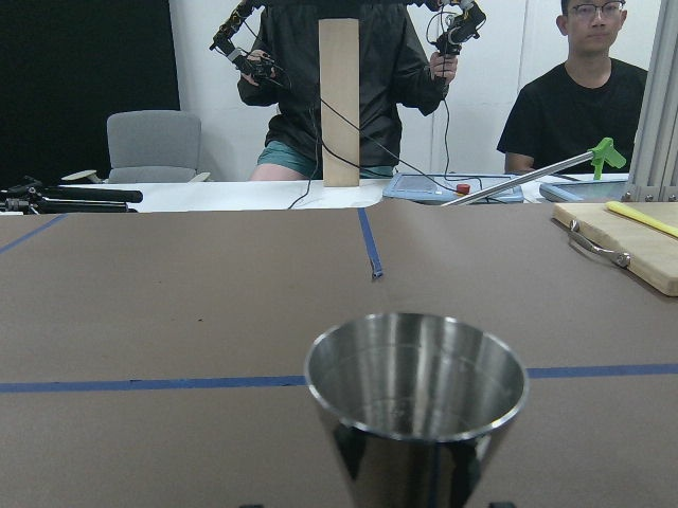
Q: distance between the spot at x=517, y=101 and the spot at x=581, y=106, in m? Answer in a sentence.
The distance is about 0.20 m.
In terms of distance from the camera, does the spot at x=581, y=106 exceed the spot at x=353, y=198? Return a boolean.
true
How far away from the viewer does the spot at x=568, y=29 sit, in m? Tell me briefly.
Maybe 1.56 m.
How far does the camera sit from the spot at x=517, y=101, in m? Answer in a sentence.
Its depth is about 1.68 m.
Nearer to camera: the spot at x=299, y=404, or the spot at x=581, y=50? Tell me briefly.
The spot at x=299, y=404, it seems.
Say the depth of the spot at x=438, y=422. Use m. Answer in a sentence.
It's roughly 0.13 m from the lens.
